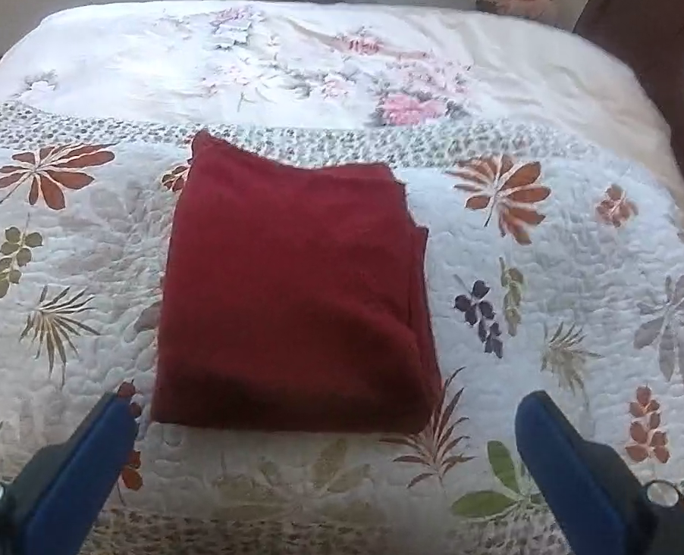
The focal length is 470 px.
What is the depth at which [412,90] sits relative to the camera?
98.8 cm

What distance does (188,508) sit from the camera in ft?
1.159

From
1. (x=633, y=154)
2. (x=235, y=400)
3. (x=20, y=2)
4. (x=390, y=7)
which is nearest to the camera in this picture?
(x=235, y=400)

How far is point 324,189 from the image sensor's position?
47.8cm

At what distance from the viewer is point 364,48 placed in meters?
1.106

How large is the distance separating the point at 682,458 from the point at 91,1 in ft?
8.279

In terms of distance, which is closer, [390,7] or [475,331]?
[475,331]

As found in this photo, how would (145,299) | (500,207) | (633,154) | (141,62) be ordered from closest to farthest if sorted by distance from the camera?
(145,299) < (500,207) < (633,154) < (141,62)

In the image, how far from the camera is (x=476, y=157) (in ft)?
1.993

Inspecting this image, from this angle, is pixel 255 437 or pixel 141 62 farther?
pixel 141 62

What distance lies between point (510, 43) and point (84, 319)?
121.4 centimetres

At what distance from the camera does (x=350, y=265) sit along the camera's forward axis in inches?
16.87

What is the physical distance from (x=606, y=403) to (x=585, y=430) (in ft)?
0.130

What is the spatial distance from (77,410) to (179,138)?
0.376 meters

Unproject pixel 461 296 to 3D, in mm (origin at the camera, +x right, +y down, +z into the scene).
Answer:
(127, 20, 484)

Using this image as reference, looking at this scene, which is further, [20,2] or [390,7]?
[20,2]

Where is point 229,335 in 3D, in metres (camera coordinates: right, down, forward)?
(-0.093, 0.048, 0.376)

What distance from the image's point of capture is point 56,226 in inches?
17.95

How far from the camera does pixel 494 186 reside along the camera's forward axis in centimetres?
58.2

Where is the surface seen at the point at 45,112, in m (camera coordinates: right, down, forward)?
(-0.506, -0.283, 0.645)

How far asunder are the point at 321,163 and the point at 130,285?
32.1cm

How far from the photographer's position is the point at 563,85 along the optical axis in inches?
39.07

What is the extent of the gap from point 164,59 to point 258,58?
10.14 inches
